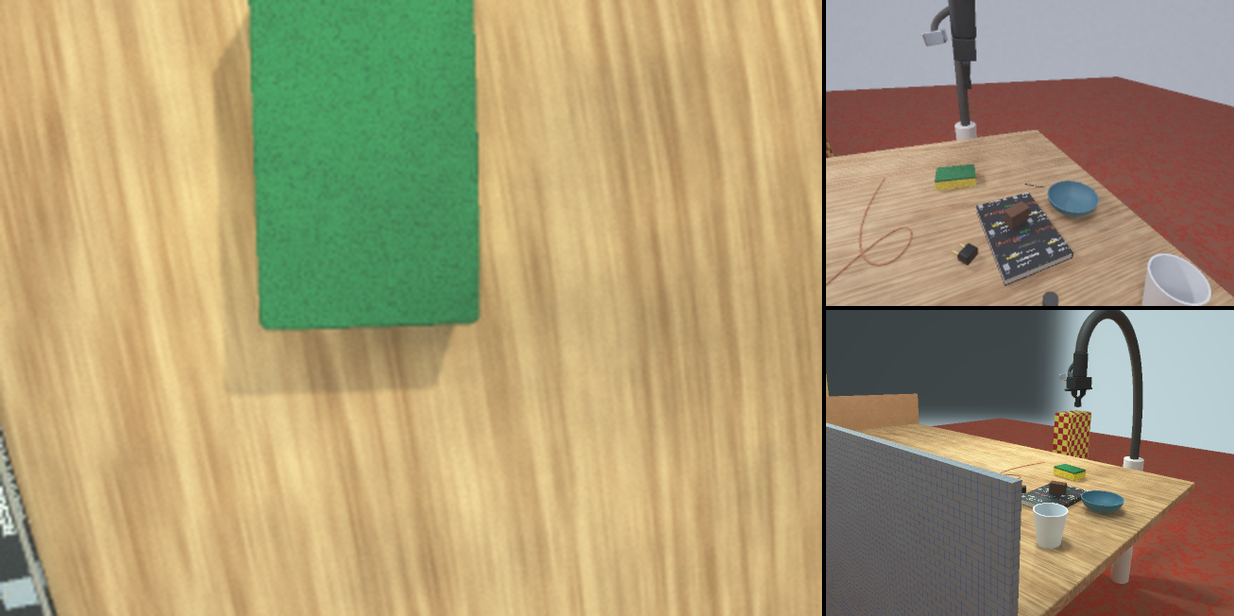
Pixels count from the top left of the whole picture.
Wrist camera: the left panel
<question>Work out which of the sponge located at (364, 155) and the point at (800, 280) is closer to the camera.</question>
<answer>sponge located at (364, 155)</answer>
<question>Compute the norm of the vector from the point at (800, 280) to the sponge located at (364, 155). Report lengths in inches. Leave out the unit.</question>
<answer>7.1</answer>
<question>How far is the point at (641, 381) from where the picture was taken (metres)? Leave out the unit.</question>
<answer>0.389</answer>
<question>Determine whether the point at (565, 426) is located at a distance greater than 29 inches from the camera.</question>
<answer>no</answer>
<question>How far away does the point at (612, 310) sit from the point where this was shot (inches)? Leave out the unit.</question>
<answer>15.1</answer>
